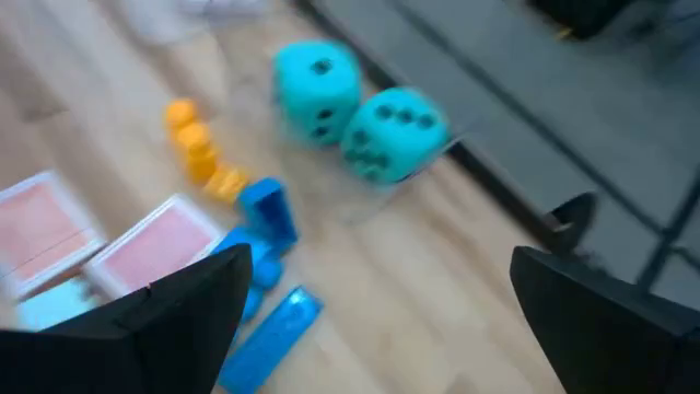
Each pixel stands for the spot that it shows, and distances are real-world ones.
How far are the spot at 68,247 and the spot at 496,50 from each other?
231.1cm
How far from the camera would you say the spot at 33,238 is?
28.5cm
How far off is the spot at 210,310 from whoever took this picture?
8.1cm
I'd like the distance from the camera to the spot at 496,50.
209.8cm
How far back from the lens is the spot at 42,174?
31.0cm
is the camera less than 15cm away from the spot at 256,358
no
